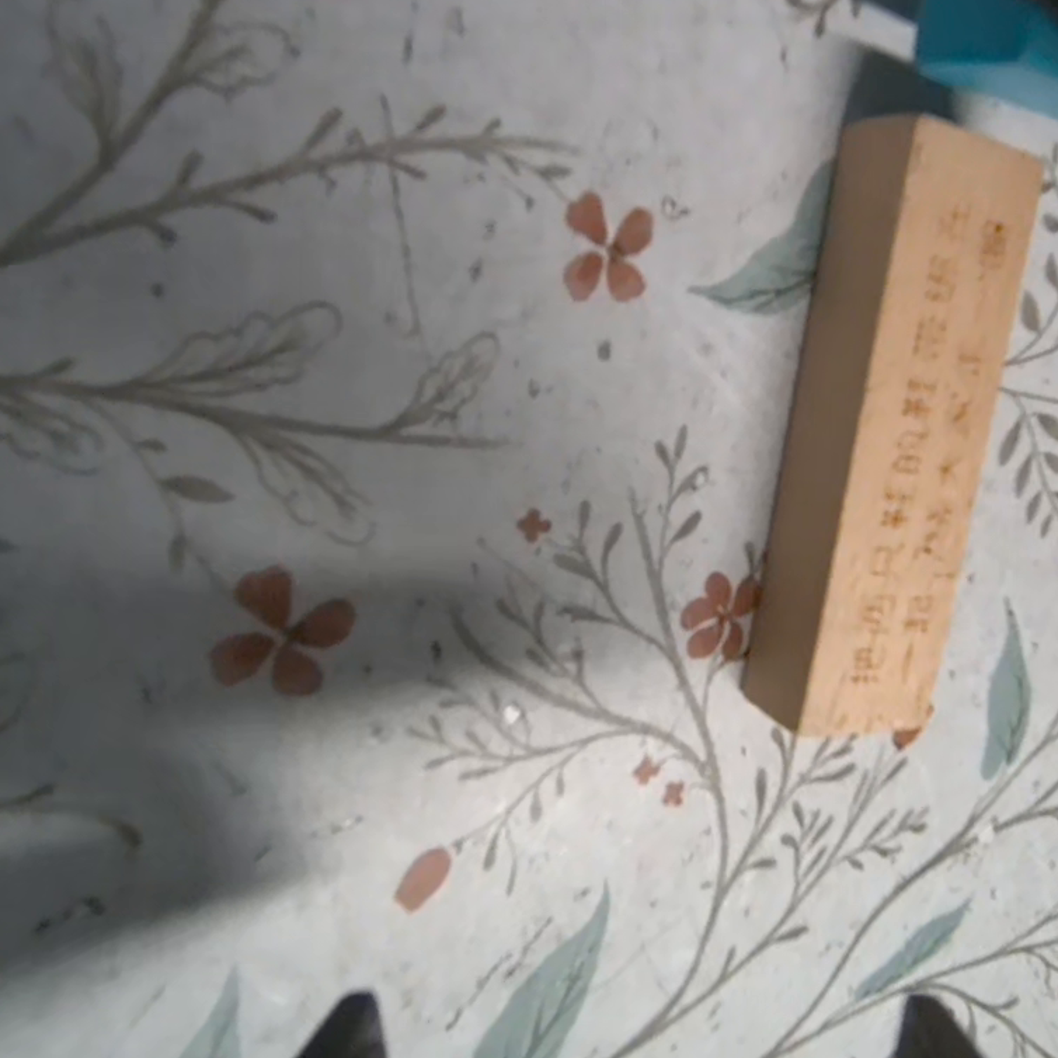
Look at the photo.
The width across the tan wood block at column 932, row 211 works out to 27 mm.
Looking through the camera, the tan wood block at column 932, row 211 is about 114 mm away.
